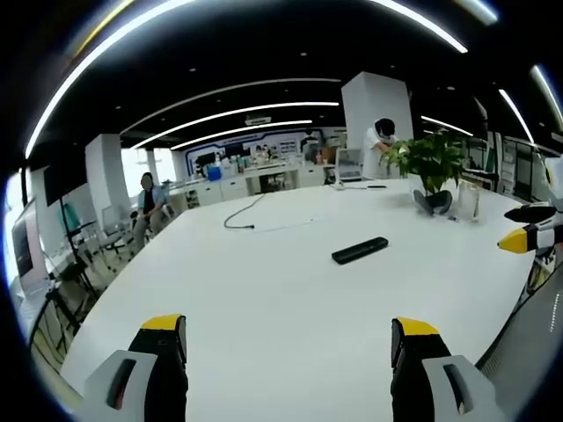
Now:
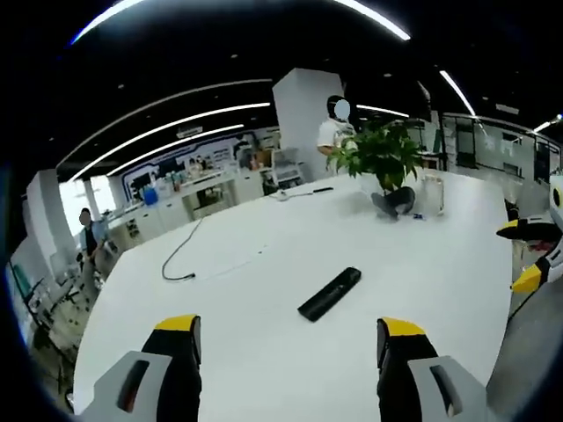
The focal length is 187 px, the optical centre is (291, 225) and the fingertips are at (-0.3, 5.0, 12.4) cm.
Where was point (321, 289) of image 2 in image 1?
[353, 245]
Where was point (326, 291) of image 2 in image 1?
[357, 247]
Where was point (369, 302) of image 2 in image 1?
[391, 267]
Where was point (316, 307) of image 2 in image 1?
[346, 256]
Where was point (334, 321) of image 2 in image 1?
[358, 268]
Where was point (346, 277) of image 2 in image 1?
[375, 242]
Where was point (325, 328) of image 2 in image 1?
[350, 271]
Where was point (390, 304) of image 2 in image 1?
[408, 276]
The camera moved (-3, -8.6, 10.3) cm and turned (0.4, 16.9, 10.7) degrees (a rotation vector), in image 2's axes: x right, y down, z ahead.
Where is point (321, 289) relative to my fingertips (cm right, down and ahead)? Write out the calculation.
In image 1: (353, 245)
Lens distortion: too large to triangulate
Depth by eye ≈ 34.1 cm
Right of the camera ≈ 5.8 cm
Down from the camera ≈ 12.3 cm
From the fingertips = (right, down, depth) − fingertips = (5.8, 12.3, 34.1) − (-0.3, 5.0, 12.4) = (6.1, 7.3, 21.7) cm
Is that point where the fingertips would close? no
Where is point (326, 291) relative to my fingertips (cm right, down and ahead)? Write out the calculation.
In image 1: (357, 247)
Lens distortion: too large to triangulate
Depth by eye ≈ 33.2 cm
Right of the camera ≈ 6.7 cm
Down from the camera ≈ 12.5 cm
From the fingertips = (right, down, depth) − fingertips = (6.7, 12.5, 33.2) − (-0.3, 5.0, 12.4) = (7.0, 7.5, 20.8) cm
Is that point where the fingertips would close? no
